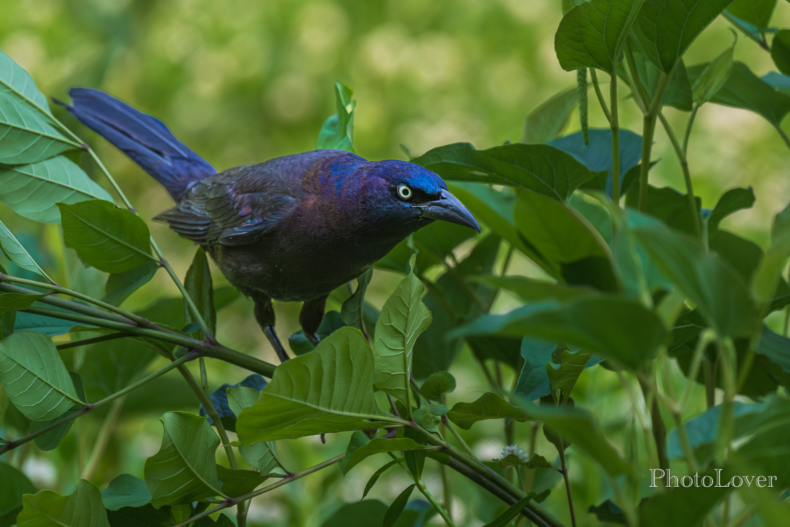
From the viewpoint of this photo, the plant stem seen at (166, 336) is 48 centimetres away.
